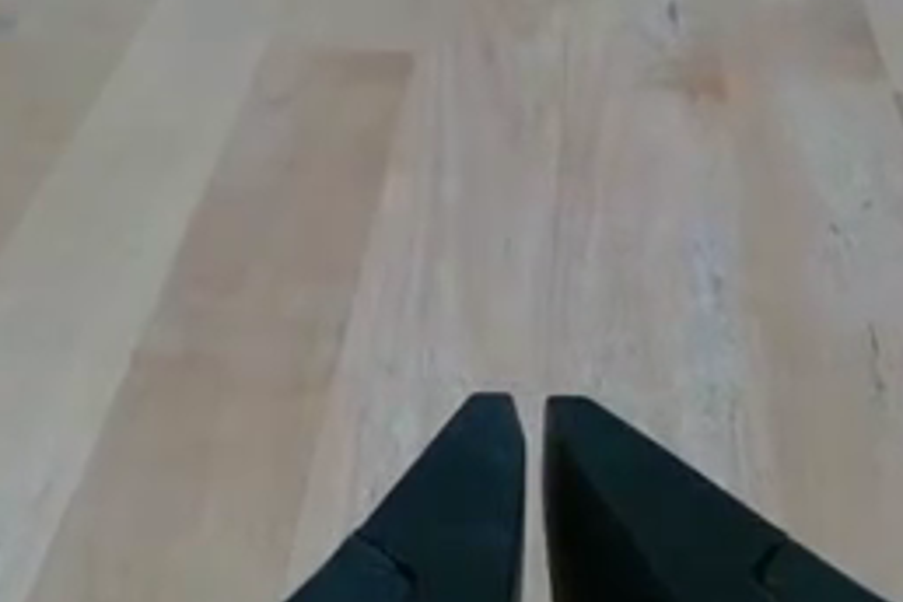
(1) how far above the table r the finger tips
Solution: 98 mm
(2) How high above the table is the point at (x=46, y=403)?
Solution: 0 mm
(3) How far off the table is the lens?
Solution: 183 mm
